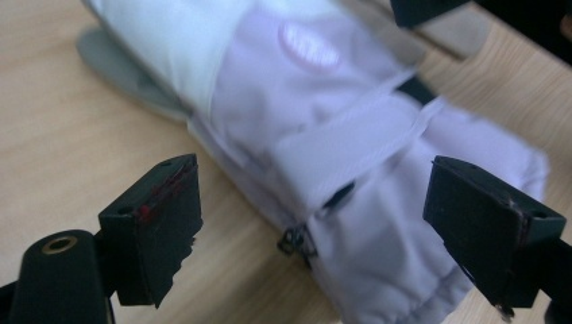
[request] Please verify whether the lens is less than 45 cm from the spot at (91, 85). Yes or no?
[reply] Yes
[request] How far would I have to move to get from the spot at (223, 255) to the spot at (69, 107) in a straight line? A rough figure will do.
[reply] 13 cm
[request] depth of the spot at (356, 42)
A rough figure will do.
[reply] 13 cm
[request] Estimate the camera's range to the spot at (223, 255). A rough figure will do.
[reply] 15 cm
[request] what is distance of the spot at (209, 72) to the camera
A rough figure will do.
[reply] 11 cm
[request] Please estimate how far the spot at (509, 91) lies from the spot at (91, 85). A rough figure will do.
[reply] 34 cm
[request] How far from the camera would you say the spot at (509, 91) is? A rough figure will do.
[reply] 26 cm
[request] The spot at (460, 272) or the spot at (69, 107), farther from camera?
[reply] The spot at (69, 107)
